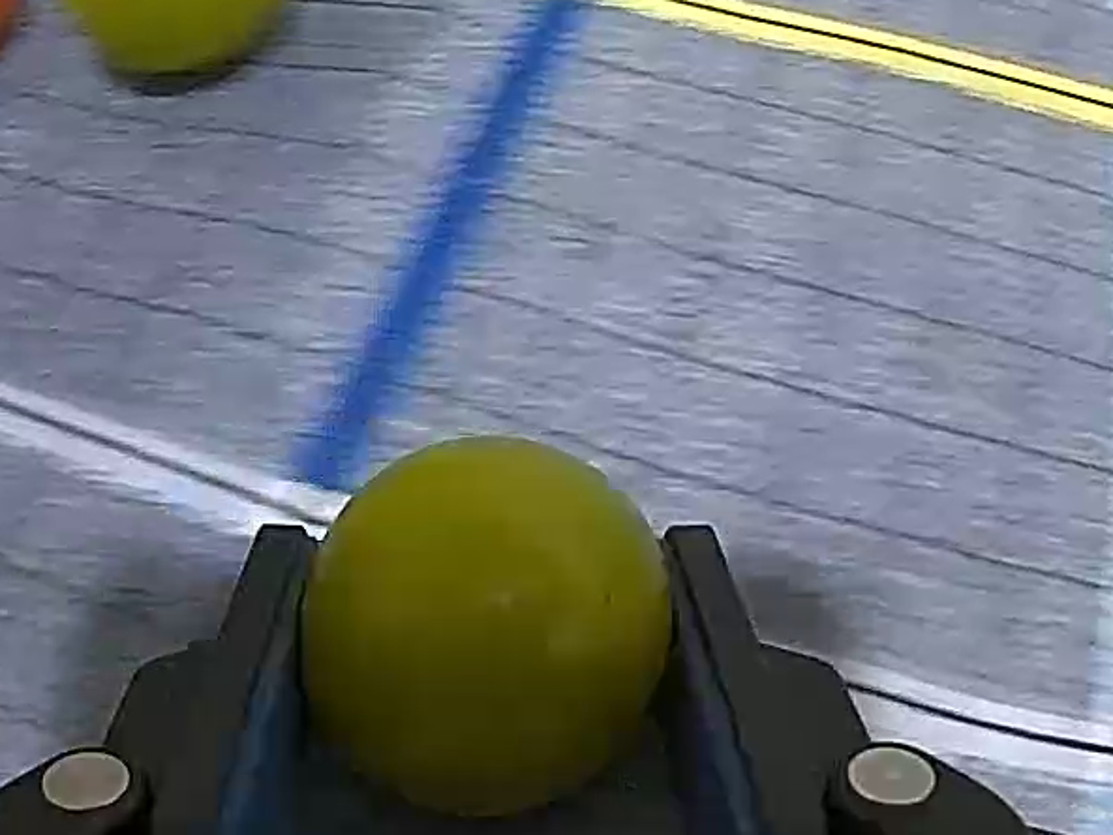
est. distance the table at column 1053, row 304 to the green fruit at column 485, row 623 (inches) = 4.1
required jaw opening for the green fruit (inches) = 1.3
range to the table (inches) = 5.9
